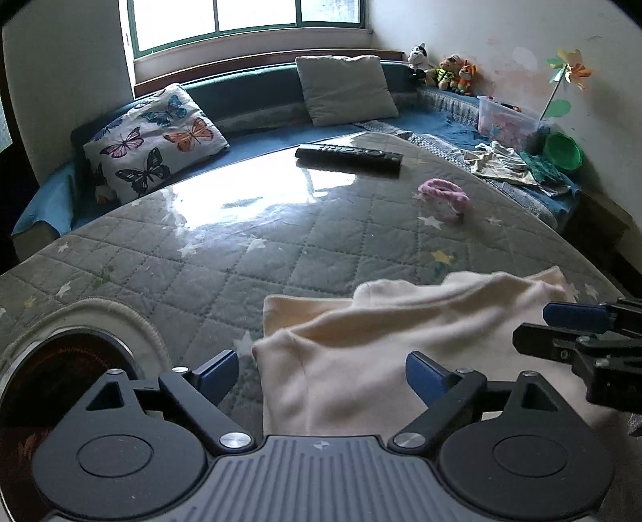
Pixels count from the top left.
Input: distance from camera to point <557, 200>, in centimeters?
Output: 98.5 centimeters
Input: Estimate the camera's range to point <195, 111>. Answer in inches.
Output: 47.5 inches
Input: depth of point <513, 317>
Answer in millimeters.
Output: 200 millimeters
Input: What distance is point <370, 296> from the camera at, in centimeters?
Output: 22.0 centimeters
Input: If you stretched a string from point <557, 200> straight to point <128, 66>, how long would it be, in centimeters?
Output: 231.9 centimeters
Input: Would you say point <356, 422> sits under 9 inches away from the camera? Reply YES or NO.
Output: YES
